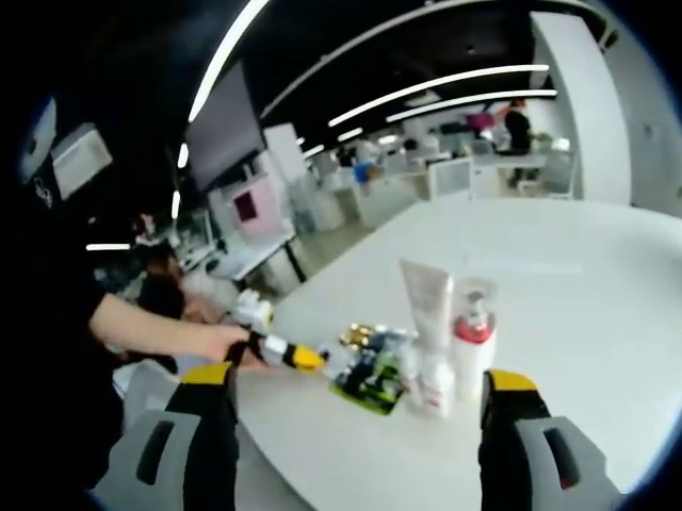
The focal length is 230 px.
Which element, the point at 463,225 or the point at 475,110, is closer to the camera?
the point at 463,225

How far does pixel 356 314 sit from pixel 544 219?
0.69m

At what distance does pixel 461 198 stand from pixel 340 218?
234.6 centimetres

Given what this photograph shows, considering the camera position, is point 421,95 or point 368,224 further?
point 421,95

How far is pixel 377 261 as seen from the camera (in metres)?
0.68

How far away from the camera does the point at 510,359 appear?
24.9cm

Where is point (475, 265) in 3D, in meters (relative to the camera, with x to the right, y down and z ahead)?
(0.292, -0.003, 0.486)

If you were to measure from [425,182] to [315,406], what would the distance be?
253.1 centimetres

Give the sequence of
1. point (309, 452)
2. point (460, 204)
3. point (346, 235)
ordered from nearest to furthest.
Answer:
point (309, 452) → point (460, 204) → point (346, 235)

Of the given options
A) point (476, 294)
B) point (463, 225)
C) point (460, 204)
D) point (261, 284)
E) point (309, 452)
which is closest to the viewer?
point (476, 294)

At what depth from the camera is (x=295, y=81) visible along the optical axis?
250.4cm

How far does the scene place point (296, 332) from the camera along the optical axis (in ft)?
1.60

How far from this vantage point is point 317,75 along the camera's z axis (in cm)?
263.2

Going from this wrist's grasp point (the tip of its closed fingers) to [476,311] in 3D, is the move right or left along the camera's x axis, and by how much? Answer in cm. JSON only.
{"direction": "right", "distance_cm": 9.8}

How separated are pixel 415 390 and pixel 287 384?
0.793 feet

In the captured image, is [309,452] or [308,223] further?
[308,223]

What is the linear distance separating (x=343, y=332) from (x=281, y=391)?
0.17m

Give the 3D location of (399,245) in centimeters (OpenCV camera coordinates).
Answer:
(15.0, -7.1, 73.5)

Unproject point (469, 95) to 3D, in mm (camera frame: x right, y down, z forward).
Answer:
(2252, -3350, 3014)

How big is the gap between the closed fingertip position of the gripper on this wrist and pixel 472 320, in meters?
0.11

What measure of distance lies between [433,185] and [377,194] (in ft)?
3.87

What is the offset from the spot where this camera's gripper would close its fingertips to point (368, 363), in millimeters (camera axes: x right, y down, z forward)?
(12, 103, 216)

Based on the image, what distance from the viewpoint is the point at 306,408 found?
0.972 ft

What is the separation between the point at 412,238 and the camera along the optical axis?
0.74m

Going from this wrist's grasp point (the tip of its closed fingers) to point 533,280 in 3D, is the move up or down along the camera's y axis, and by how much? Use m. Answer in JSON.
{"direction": "up", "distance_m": 0.027}

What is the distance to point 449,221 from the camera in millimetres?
782

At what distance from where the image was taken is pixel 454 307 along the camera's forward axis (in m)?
0.20
